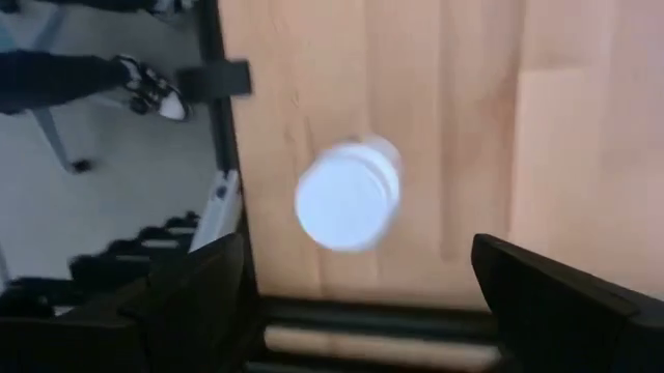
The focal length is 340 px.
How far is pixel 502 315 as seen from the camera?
0.091 meters

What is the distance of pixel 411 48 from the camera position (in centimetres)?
21.2

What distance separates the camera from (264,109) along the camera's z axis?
0.247 m

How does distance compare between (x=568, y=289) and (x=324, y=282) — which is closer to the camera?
(x=568, y=289)

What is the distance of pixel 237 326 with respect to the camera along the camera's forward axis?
0.831 feet

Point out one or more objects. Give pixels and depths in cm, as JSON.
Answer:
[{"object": "lone white bottle", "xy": [348, 195], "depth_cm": 14.9}]

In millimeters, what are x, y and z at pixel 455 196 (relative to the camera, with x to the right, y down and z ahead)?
(87, 5, 228)

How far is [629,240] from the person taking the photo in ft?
0.681

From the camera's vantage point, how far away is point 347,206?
150 millimetres

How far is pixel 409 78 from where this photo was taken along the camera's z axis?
0.711 feet

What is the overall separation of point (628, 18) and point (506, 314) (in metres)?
0.195

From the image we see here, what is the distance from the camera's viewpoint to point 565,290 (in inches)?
2.74

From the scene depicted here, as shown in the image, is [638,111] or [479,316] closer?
[638,111]

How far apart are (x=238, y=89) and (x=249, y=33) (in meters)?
0.040

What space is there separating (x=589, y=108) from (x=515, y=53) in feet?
0.179

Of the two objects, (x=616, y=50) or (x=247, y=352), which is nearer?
(x=616, y=50)

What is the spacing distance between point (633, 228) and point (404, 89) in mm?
167

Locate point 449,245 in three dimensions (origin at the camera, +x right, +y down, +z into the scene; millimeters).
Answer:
(86, 40, 237)
